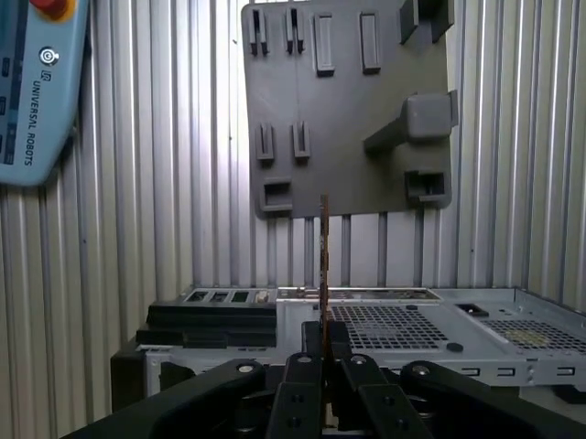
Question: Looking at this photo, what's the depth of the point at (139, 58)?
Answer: approximately 365 millimetres

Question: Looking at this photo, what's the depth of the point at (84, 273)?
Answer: approximately 382 millimetres

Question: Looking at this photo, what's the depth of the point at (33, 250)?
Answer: approximately 377 millimetres

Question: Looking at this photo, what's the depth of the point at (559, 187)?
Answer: approximately 384 millimetres

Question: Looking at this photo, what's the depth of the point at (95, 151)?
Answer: approximately 370 millimetres

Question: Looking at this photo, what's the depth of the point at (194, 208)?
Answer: approximately 377 millimetres

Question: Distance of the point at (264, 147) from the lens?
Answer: approximately 354 millimetres

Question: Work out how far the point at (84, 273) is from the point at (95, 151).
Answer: approximately 130 millimetres

